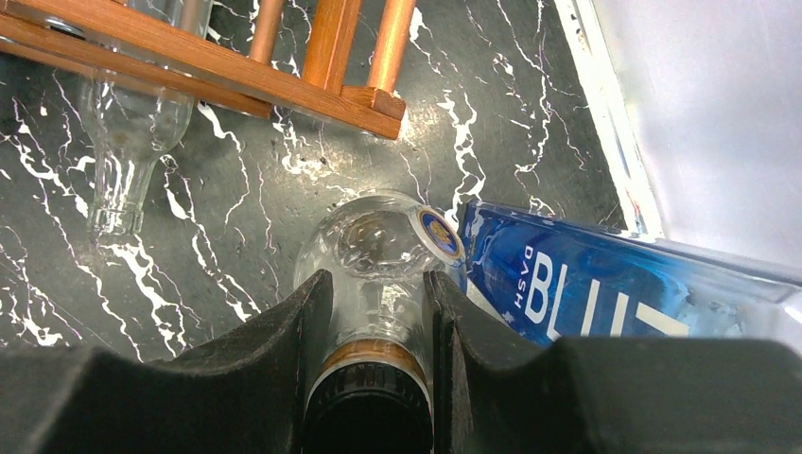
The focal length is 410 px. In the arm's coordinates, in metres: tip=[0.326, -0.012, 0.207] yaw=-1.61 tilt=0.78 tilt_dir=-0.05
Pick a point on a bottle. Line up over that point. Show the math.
Bottle: pixel (382, 240)
Going straight down, the gripper lands at: (380, 275)
Gap right in the image ≈ 0.001 m
Gap up in the image ≈ 0.010 m
Image right, in the arm's axes = (cos(yaw), sin(yaw)) = (cos(-1.61), sin(-1.61)) = (-0.039, -0.999)
Image up, in the arm's axes = (-sin(yaw), cos(yaw)) = (0.999, -0.039)
Move = gap right × image right + gap up × image up = 0.001 × (-0.039, -0.999) + 0.010 × (0.999, -0.039) = (0.010, -0.001) m
Goal = tip + move = (0.326, -0.012) + (0.010, -0.001) = (0.336, -0.013) m
Length of the move = √(0.010² + (-0.001)²) = 0.010 m
Lined up before the move (within 0.02 m)? 0.010 < 0.02, so yes
